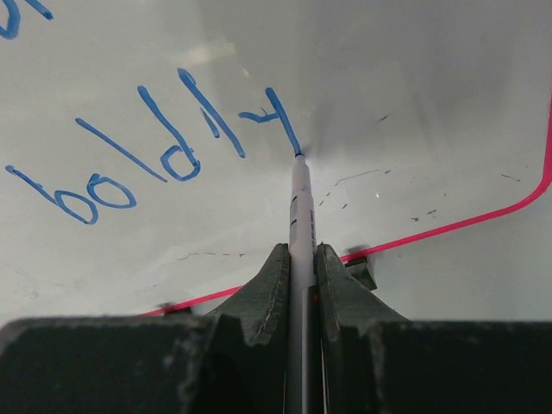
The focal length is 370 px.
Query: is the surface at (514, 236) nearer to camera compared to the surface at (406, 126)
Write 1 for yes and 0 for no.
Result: 0
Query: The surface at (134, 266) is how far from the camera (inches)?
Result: 9.9 inches
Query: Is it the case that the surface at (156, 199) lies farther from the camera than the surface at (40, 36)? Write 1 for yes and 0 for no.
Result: 1
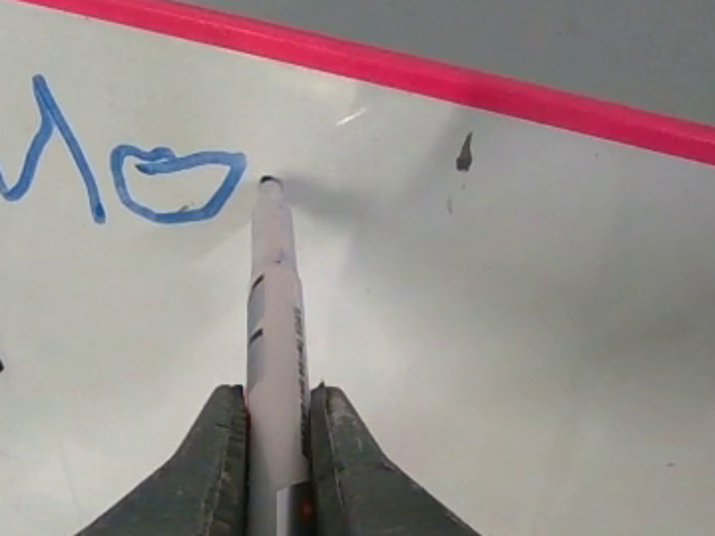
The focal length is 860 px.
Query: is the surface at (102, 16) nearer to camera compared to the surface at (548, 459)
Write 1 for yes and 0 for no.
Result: 1
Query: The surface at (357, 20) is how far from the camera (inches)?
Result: 16.5 inches
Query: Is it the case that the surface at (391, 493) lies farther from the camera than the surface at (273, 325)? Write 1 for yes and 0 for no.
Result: 0
